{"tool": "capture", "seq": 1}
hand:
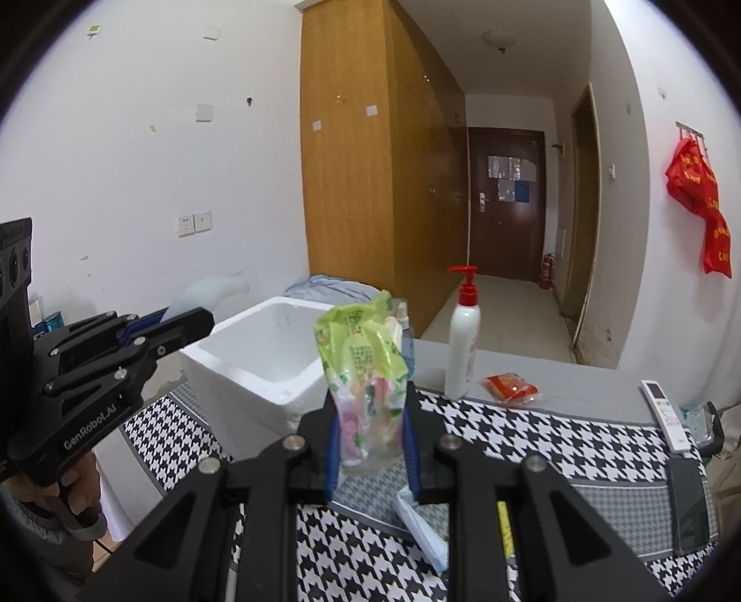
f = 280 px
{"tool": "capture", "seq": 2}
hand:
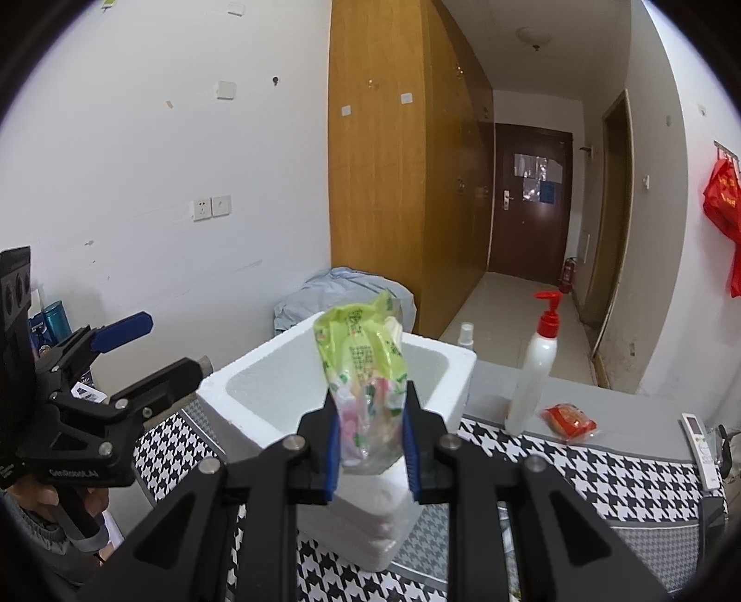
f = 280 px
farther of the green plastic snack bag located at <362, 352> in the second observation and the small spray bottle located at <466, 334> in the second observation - the small spray bottle
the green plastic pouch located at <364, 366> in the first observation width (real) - 3.1 centimeters
